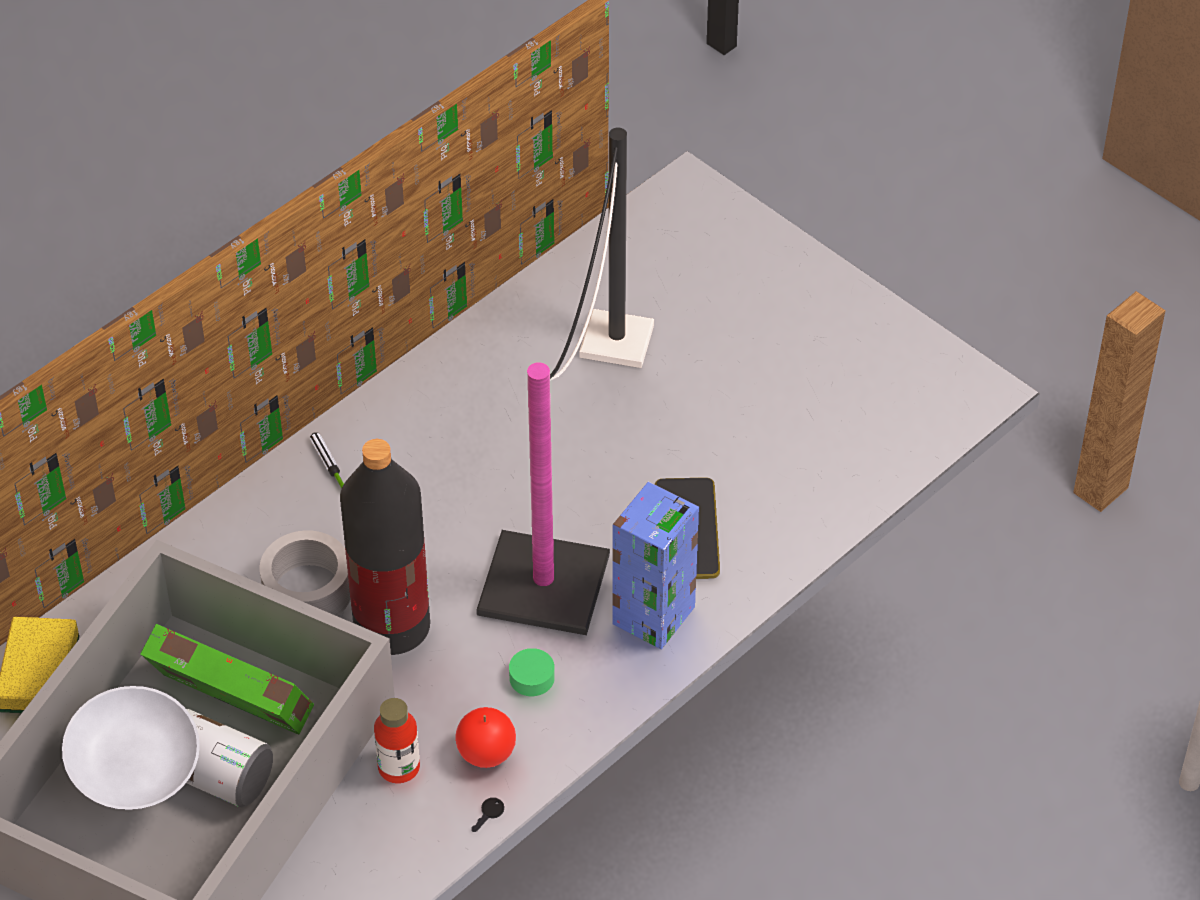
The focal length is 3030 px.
measured depth of the screwdriver seen at (x=326, y=456) (m): 3.61
measured depth of the cylinder seen at (x=531, y=672) (m): 3.40
depth to the bottle seen at (x=386, y=549) (m): 3.29
Euclidean distance the screwdriver seen at (x=326, y=456) to the bottle seen at (x=386, y=549) (m): 0.35
